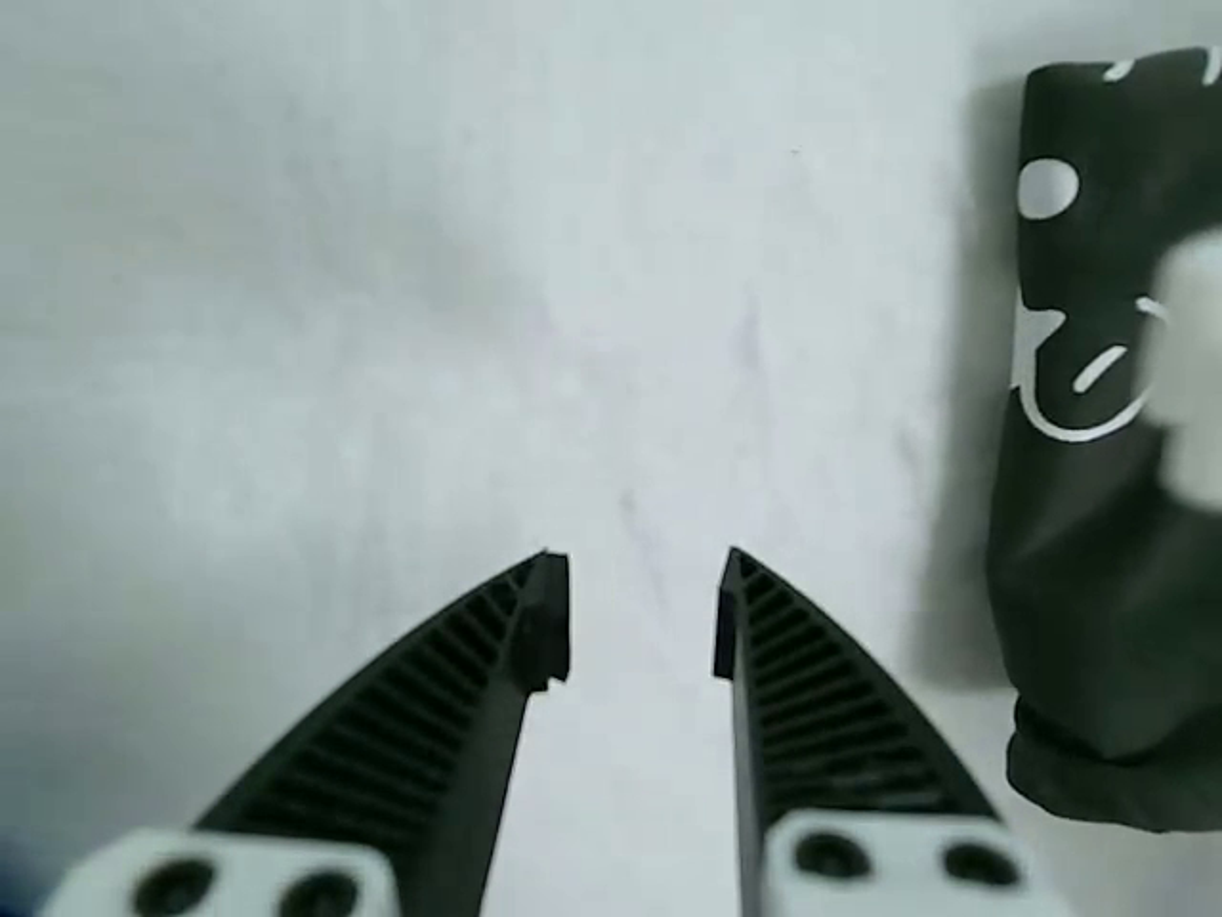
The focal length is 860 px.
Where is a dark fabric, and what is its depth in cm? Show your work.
Position in the image: (1104, 572)
Endpoints: (1104, 65), (1104, 820)
Size in the image = 820 - 65 = 755 px
True size: about 14.0 cm
Distance from the camera = focal length * true size / size in the image = 860 * 14.0 / 755 = 15.9 cm
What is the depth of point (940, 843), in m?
0.076
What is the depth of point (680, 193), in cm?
15.8
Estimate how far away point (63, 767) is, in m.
0.204
